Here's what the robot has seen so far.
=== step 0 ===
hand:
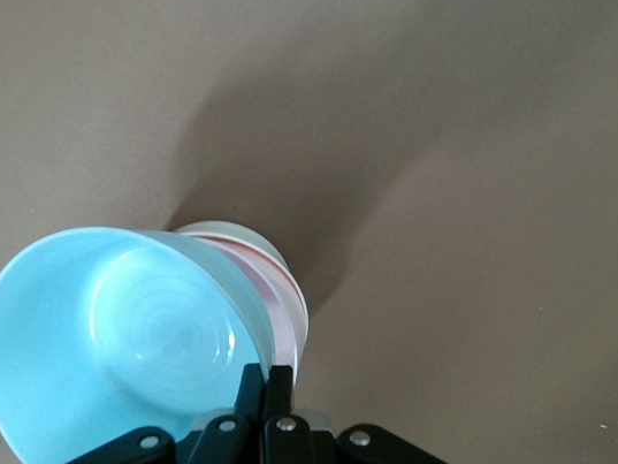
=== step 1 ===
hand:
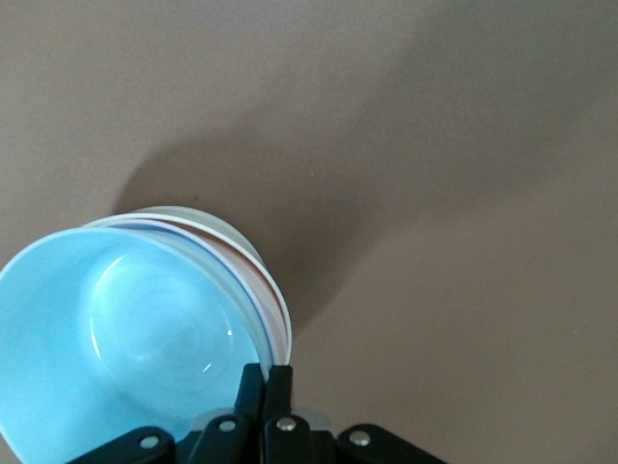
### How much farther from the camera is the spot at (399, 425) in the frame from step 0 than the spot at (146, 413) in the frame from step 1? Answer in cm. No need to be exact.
14cm

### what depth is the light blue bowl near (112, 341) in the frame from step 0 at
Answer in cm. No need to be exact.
21cm

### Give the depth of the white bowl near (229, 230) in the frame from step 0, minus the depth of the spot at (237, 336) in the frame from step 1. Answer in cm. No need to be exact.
7cm

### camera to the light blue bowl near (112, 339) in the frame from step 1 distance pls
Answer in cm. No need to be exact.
21cm

